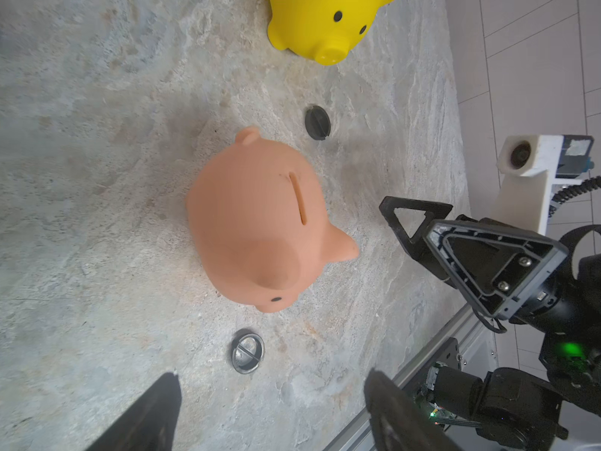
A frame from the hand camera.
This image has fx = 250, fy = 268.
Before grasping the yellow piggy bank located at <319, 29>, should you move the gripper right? Yes
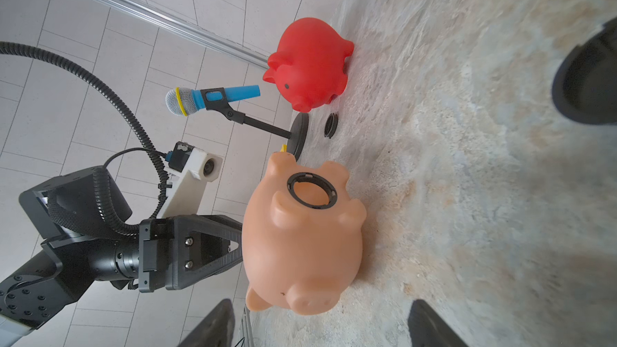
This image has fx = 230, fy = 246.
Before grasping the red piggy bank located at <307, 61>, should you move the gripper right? No
